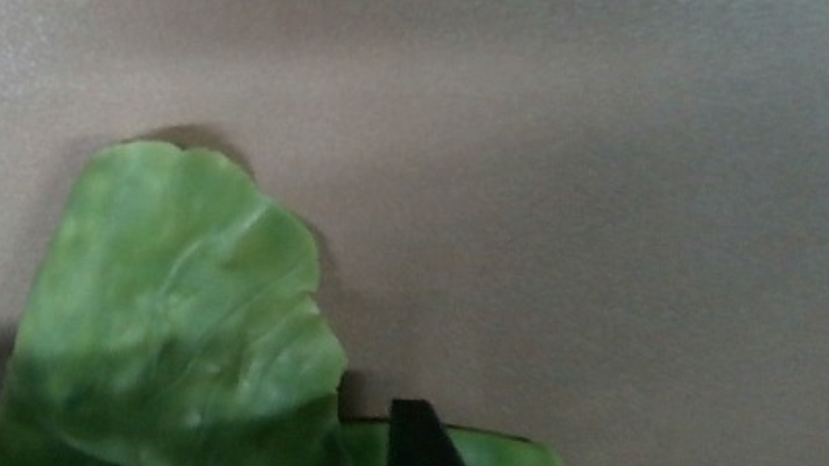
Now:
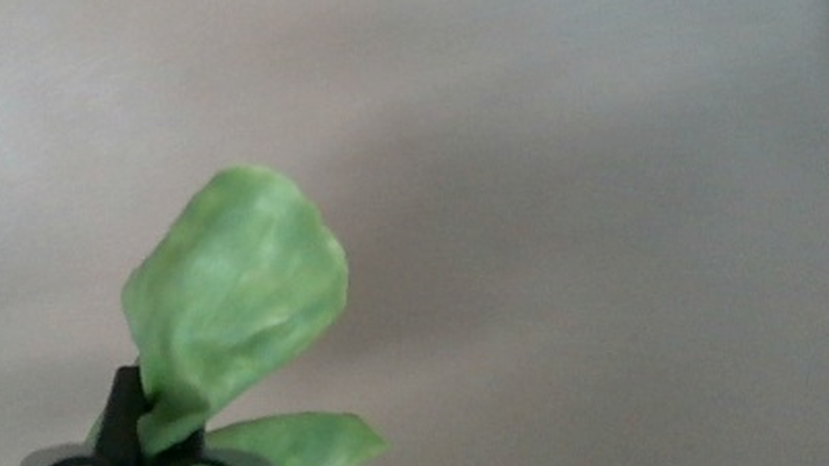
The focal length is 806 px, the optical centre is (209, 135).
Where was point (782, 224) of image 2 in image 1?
out of view
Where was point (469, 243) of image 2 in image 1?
out of view
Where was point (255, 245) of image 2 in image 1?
moved
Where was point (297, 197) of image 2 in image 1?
moved
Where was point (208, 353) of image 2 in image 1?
moved
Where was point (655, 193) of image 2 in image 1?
out of view
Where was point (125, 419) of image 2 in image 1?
on the gripper
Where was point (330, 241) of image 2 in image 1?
moved
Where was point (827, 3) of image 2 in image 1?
out of view
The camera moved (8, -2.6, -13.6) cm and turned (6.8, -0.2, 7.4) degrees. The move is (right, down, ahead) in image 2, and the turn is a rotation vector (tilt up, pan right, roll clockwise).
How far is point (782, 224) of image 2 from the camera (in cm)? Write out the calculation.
In image 1: out of view, so can't triangulate
Depth ~ 27.5 cm
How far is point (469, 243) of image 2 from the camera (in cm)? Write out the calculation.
In image 1: out of view, so can't triangulate
Depth ~ 27.7 cm
